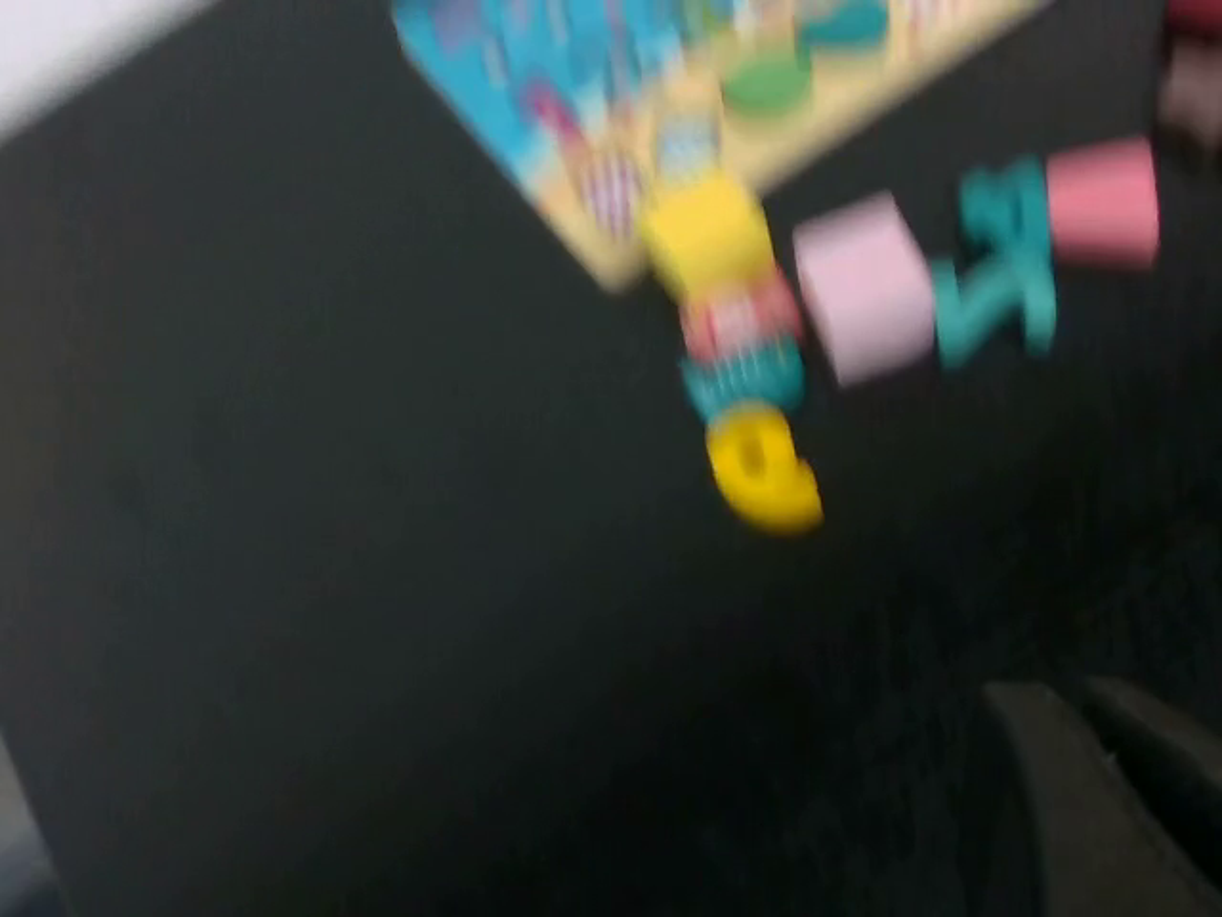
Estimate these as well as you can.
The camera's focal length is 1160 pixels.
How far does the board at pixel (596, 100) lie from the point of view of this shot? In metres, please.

The board at pixel (596, 100) sits about 0.425 metres away.

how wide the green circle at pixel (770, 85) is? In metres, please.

Maybe 0.031 metres.

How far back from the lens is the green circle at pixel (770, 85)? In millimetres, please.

Approximately 409 millimetres.

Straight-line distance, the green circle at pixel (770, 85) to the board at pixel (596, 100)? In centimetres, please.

That's roughly 6.3 centimetres.

